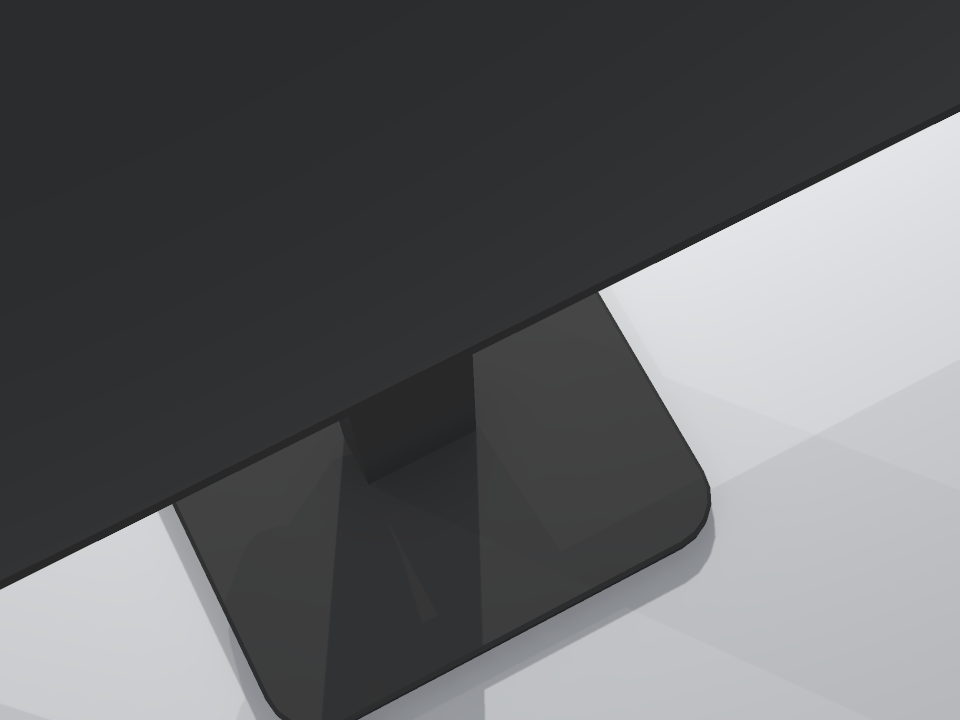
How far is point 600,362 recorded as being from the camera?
78.3 centimetres

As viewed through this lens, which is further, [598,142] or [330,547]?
[330,547]

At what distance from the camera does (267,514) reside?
0.761m

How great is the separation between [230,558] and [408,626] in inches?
3.37

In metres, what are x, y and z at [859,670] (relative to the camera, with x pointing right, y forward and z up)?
(0.167, 0.745, -0.137)

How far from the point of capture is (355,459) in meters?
0.768

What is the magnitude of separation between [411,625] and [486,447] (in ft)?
0.288

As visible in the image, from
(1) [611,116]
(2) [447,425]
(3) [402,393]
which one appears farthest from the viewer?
(2) [447,425]

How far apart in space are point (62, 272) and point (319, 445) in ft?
1.161

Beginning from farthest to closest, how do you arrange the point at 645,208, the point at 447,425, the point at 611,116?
the point at 447,425 > the point at 645,208 > the point at 611,116

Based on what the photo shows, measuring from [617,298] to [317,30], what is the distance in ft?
1.431

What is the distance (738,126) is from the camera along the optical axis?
565 mm

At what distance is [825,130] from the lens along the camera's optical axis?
61.2cm

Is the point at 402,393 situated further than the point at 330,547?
No

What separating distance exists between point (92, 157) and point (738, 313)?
468mm

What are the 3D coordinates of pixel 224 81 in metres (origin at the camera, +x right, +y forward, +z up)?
(-0.058, 0.382, 0.063)

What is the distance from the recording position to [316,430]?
631 mm

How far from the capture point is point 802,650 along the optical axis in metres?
0.748

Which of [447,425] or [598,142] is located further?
[447,425]

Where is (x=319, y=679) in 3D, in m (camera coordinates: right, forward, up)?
(-0.070, 0.736, -0.139)

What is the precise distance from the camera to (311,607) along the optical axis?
0.747 metres

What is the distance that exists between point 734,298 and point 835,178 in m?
0.081

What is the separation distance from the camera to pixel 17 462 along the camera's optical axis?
517mm
